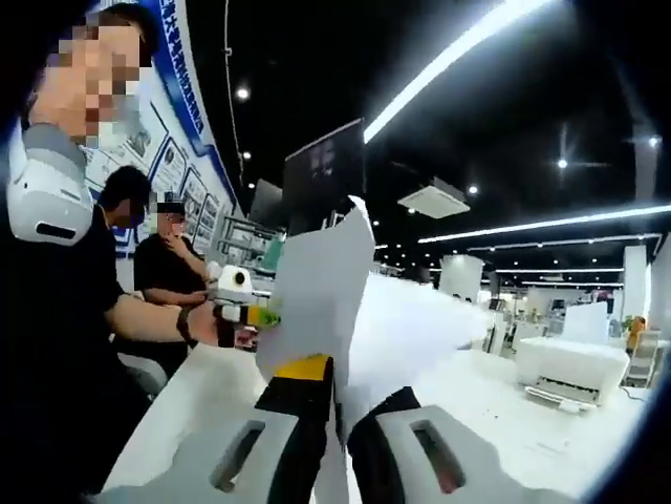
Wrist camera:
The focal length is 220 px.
In this image, is the spot at <458, 356> over 150 cm away from the camera? -> no
i need the depth for the spot at <506, 187>
Measure in centimetres. -> 252 cm
Estimate the distance from the camera to the spot at <496, 206>. Measure in centimetres. -> 311 cm
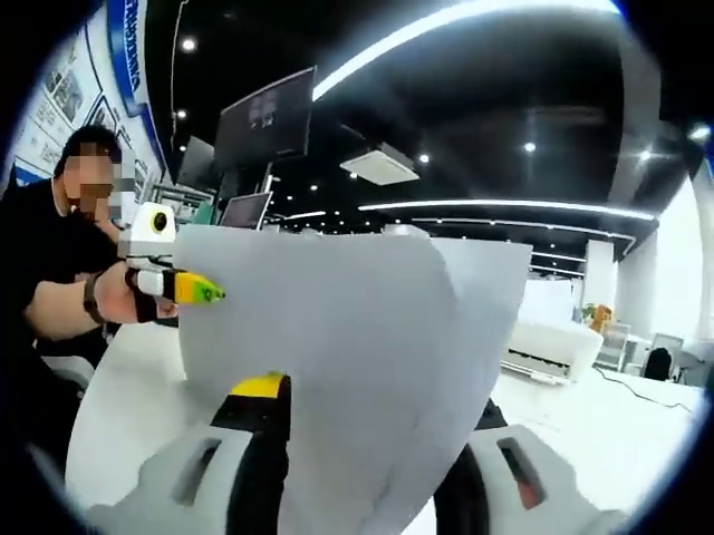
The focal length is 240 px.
In this image, is the spot at <192, 390> over 50 cm away from the camera? -> no
i need the depth for the spot at <256, 124>
Measure in centimetres. -> 71 cm
Estimate the distance from the camera to the spot at <206, 269>. Measure in centimetres. -> 19 cm
